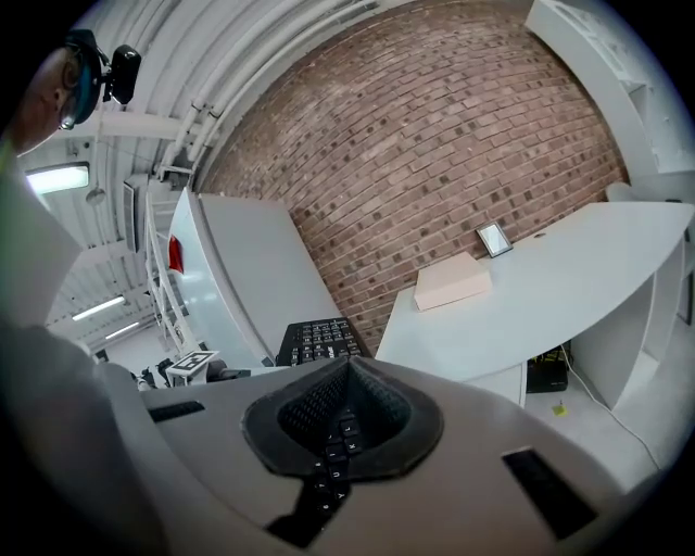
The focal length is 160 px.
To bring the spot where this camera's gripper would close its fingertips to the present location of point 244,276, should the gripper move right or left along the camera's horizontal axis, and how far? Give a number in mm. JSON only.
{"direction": "left", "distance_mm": 369}

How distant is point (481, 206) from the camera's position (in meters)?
0.600

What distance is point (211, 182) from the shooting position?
49.29 inches

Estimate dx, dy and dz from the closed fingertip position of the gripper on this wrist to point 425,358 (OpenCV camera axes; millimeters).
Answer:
(183, 139, 228)

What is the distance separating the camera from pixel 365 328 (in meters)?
1.002

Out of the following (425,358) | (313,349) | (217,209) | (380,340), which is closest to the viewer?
(313,349)

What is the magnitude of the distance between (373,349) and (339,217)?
0.848m

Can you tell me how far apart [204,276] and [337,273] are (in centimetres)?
66.9

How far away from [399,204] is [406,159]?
0.759 feet

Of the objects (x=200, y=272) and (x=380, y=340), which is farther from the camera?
(x=380, y=340)

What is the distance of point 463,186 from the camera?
0.609 meters

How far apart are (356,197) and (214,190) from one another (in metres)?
1.514

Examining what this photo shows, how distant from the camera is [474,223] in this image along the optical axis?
0.634 m

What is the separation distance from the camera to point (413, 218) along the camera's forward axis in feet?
2.421

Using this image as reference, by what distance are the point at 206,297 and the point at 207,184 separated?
5.393 ft

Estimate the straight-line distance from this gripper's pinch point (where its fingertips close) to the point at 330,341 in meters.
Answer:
0.191

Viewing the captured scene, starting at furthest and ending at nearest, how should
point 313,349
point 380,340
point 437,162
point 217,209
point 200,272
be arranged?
point 380,340, point 437,162, point 217,209, point 200,272, point 313,349

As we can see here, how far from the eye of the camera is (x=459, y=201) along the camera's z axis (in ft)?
2.080

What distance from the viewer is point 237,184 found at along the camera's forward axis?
3.630 ft

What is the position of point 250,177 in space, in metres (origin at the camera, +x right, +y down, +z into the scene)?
(-0.757, -0.756, 1.037)

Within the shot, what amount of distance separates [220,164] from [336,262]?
1.512m

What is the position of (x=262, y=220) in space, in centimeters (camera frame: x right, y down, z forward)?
(-40.9, -26.0, 70.2)

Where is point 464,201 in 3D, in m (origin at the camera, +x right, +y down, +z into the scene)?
(0.532, -0.343, 0.626)

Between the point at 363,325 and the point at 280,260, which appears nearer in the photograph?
the point at 280,260

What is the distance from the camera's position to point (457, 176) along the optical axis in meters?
0.605

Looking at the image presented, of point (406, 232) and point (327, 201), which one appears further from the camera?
point (327, 201)

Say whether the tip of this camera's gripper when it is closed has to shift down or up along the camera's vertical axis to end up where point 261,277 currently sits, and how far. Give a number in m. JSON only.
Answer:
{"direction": "up", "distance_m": 0.047}
